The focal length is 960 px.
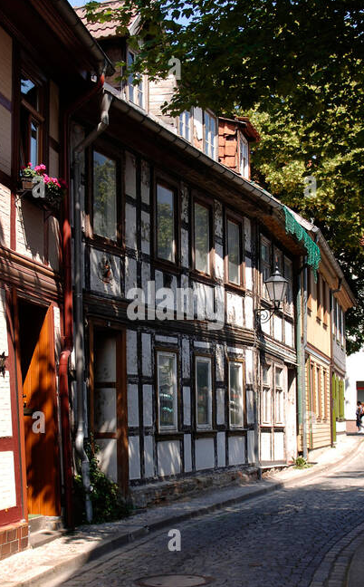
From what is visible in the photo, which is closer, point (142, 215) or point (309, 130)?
point (309, 130)

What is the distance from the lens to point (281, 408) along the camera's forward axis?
26.5 metres

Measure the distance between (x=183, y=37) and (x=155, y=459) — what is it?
296 inches

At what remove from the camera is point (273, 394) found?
25.4 metres

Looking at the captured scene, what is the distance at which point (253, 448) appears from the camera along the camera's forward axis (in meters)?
22.4

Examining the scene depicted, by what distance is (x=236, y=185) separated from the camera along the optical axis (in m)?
20.0

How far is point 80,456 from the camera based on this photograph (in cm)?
1297

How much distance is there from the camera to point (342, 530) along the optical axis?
13.0 m

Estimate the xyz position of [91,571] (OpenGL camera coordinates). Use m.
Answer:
(-0.94, -2.89, -9.86)

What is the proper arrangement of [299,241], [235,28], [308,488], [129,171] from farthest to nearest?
[299,241] → [308,488] → [129,171] → [235,28]

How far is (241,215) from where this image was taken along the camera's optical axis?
22.3 meters

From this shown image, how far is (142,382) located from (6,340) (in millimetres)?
4986

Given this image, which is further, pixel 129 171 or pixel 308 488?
pixel 308 488

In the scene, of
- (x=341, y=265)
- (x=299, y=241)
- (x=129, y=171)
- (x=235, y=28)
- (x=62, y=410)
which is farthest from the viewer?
(x=341, y=265)

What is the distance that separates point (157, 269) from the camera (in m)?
16.8

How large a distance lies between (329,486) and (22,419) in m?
10.6

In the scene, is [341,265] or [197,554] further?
[341,265]

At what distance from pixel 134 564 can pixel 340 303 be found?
34692 millimetres

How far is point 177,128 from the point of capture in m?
20.1

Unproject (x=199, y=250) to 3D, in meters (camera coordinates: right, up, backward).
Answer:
(0.35, 0.84, -18.99)

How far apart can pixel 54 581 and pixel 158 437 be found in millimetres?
7069

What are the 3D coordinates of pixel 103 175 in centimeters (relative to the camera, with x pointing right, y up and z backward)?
(-120, 181, -1486)

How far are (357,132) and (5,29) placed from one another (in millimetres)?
4786
